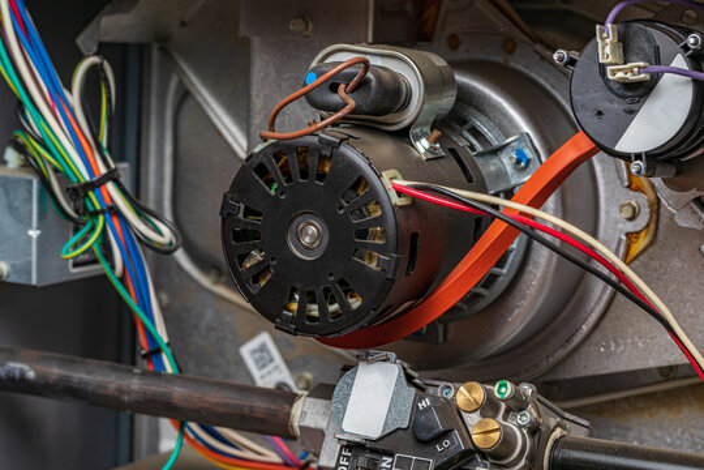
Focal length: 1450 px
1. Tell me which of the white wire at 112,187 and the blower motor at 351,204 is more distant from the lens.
the white wire
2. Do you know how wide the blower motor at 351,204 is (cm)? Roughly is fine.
9 cm
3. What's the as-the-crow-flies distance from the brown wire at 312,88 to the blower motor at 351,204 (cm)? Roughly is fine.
5 cm
